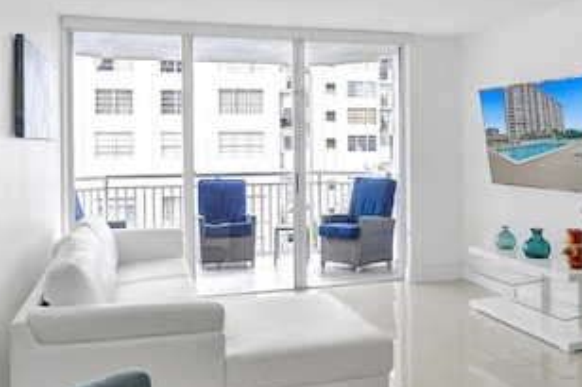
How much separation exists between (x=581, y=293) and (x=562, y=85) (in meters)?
1.50

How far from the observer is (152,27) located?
544 cm

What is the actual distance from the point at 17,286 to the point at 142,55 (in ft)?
9.44

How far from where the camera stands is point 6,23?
295cm

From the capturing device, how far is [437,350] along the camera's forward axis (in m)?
4.28

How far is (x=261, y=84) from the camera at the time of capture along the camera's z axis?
231 inches

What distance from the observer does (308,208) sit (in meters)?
6.12

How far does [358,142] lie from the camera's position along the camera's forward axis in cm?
622

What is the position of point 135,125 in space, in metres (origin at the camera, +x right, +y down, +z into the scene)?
(-1.34, -0.60, 5.62)

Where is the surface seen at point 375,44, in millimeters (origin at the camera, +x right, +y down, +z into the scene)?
(814, -1442, 6003)

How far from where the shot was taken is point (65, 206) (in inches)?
216

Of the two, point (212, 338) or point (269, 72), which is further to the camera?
point (269, 72)

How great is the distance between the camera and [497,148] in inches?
212

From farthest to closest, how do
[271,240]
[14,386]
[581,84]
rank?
[271,240], [581,84], [14,386]

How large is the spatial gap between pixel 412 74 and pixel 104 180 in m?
3.01

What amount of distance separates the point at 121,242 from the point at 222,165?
123cm

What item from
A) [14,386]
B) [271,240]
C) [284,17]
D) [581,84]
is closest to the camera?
[14,386]

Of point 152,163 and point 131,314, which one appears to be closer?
point 131,314

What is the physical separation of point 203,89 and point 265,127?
2.17ft

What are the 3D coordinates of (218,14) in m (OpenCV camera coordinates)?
(-0.58, -1.45, 5.08)

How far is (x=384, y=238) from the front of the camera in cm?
621

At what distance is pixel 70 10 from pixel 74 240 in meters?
2.15

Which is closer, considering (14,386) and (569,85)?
(14,386)
